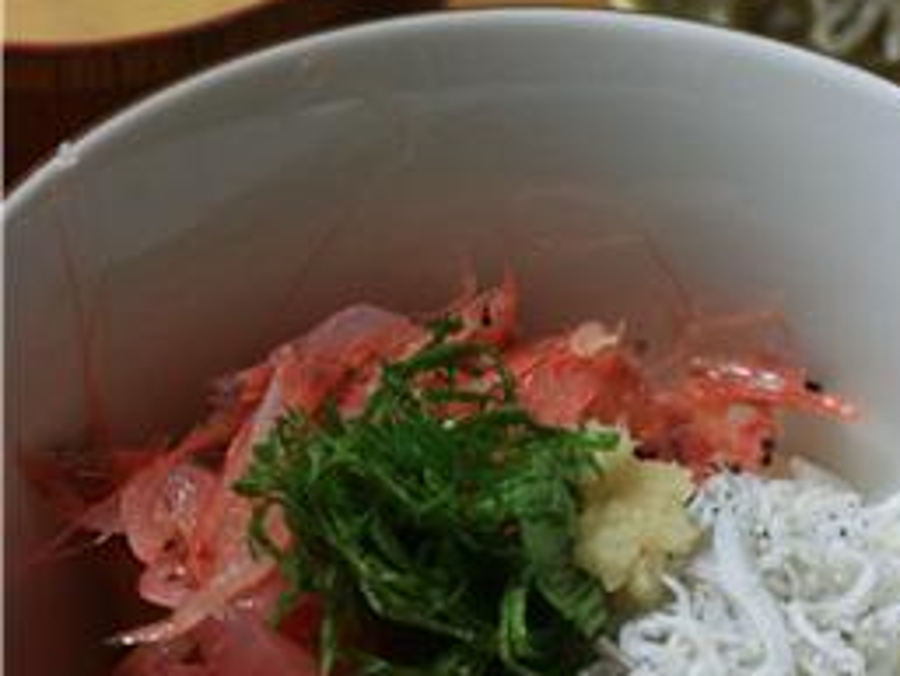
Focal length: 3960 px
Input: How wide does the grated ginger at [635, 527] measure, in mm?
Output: 13 millimetres
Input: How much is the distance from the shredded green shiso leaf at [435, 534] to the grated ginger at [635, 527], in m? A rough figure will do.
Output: 0.02 metres
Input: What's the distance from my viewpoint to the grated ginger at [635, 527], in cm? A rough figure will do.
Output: 45 centimetres
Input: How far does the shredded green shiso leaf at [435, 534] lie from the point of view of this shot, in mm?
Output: 440 millimetres
